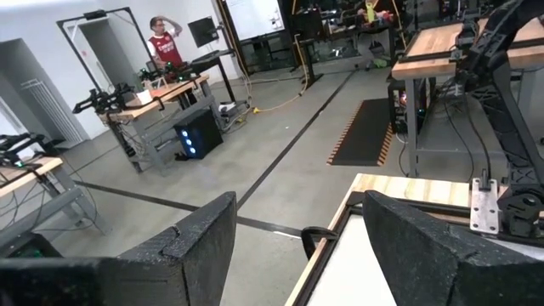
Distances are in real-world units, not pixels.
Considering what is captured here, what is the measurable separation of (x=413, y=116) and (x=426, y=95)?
2.254 feet

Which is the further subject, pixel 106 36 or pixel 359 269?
pixel 106 36

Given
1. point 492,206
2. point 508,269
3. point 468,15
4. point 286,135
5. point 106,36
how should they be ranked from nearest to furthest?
point 508,269
point 492,206
point 468,15
point 286,135
point 106,36

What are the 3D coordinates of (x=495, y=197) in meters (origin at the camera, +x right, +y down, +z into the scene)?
(0.533, 0.100, 0.655)

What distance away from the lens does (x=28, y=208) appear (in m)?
2.38

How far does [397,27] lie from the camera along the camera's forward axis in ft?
13.69

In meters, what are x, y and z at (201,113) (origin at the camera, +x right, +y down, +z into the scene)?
(-0.888, -0.513, 3.320)

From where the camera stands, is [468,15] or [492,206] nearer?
[492,206]

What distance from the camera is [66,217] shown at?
274.3cm

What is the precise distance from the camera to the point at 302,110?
393.8 centimetres

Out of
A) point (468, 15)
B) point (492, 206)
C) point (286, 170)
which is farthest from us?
point (286, 170)

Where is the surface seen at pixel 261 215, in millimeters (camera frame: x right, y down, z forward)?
(-105, 473, 2188)

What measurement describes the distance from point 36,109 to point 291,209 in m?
5.15

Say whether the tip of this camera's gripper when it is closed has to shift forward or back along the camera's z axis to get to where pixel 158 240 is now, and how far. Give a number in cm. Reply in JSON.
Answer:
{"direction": "back", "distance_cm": 4.3}

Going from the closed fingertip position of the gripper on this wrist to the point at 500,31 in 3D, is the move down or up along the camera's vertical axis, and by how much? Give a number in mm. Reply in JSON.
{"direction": "up", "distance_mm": 219}

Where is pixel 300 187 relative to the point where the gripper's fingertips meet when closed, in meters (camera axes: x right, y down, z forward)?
(0.212, 0.252, 2.263)

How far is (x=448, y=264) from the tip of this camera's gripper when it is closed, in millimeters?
57

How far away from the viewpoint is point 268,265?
174.5cm

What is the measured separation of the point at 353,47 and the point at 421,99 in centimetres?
284.1

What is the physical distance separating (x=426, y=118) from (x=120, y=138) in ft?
10.65

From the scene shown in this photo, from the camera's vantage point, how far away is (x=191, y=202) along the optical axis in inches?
102.15

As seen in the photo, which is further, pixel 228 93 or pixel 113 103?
pixel 228 93

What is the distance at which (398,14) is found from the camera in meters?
4.05

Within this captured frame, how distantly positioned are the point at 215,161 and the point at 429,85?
2.31 meters

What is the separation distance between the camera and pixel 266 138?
3418 mm

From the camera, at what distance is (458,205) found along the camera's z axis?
68.2 cm

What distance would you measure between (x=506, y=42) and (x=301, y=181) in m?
2.05
